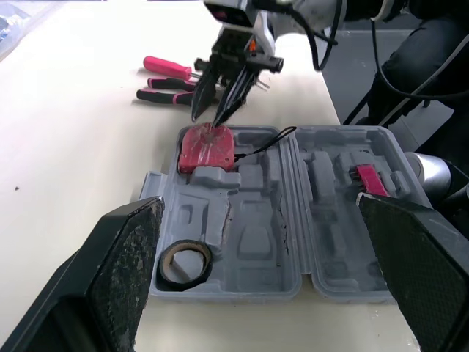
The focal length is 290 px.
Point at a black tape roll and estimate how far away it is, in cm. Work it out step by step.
Position in the image: (185, 245)
Edge pixels: (184, 240), (184, 290)
Apparent span = 290 - 240 = 50 px
Physical span ≈ 3.8 cm
Depth = focal length * physical span / apparent span = 290 * 3.8 / 50 = 22.0 cm
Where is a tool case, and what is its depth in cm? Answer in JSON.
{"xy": [277, 219], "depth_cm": 25.2}
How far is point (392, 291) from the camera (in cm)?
8.2
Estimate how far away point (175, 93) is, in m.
0.389
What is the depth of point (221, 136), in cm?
31.6
